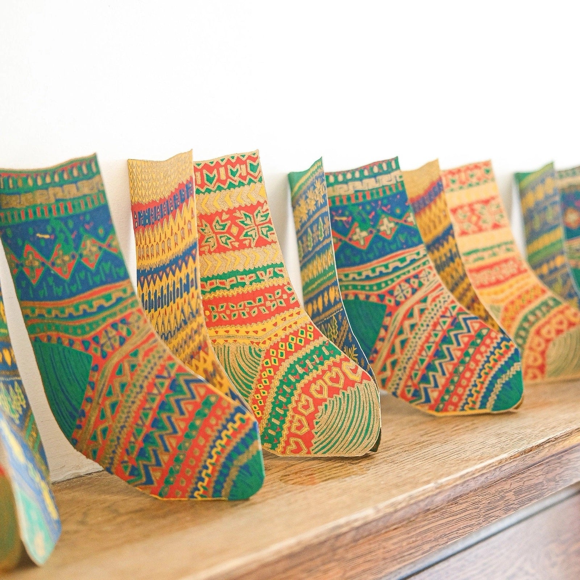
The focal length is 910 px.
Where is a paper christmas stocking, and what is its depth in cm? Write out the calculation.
Position in the image: (272, 325)
Endpoints: (201, 163), (330, 455)
Span in pixels = sqrt((330 - 201)**2 + (455 - 163)**2) = 319 px
True span ~ 15.0 cm
Depth = focal length * true span / span in pixels = 910 * 15.0 / 319 = 42.8 cm
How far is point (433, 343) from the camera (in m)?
0.468
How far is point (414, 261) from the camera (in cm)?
47.9
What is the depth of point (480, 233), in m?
0.551
